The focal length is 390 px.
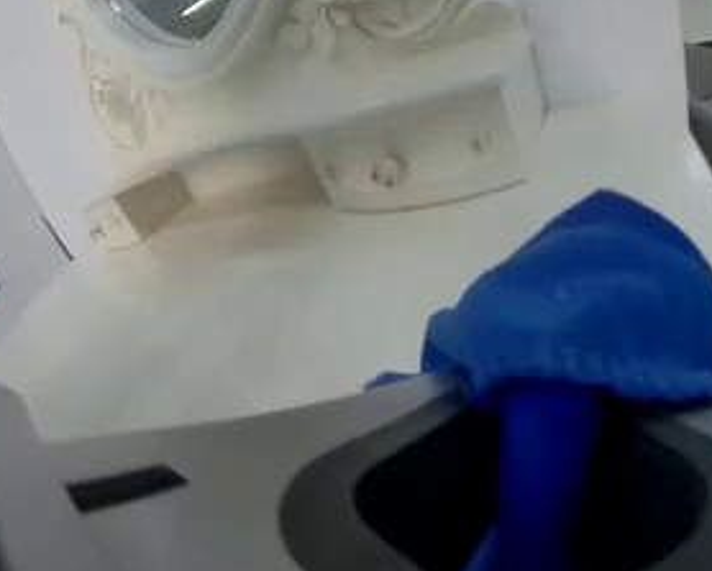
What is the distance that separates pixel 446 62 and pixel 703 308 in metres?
0.29

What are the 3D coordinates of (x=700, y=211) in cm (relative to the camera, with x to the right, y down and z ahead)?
(17.9, -3.1, 14.7)

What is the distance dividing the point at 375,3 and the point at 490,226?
0.24 meters

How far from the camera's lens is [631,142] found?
218mm

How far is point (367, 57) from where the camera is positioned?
344 mm

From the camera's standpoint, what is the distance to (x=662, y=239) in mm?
85

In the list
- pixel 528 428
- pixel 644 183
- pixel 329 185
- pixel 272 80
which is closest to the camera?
pixel 528 428

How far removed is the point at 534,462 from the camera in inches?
3.29

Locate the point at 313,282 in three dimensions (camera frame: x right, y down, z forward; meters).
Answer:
(-0.029, -0.002, 0.292)

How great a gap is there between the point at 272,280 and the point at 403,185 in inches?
4.92

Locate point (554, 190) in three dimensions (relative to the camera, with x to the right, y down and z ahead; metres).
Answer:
(0.127, -0.060, 0.227)

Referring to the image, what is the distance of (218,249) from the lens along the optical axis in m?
0.43

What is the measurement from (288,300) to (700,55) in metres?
1.09

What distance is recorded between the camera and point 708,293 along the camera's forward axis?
7.4cm

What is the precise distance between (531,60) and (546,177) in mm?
137

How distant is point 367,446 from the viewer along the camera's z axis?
7.4 cm

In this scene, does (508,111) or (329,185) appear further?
(329,185)

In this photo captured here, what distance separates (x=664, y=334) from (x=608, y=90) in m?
0.33

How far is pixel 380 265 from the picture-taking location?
267 mm

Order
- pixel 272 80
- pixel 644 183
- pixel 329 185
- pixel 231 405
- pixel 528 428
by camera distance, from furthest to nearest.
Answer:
1. pixel 272 80
2. pixel 329 185
3. pixel 231 405
4. pixel 644 183
5. pixel 528 428

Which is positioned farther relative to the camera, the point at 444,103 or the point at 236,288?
the point at 236,288

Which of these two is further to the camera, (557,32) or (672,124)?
(557,32)

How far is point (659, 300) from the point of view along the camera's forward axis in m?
0.08
